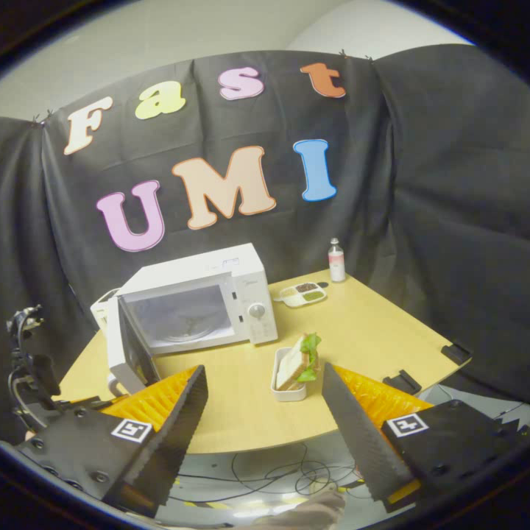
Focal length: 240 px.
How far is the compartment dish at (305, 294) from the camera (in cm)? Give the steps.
Actual size ≈ 17.4 cm
Edge pixels: (280, 300), (324, 289)
Size in the image = √((324 − 280)² + (300 − 289)²) = 45 px
Depth = focal length × actual size / size in the image = 240 × 17.4 / 45 = 92.8 cm
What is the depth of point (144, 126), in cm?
69.5
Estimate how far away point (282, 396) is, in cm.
41.8
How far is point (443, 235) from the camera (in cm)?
75.7
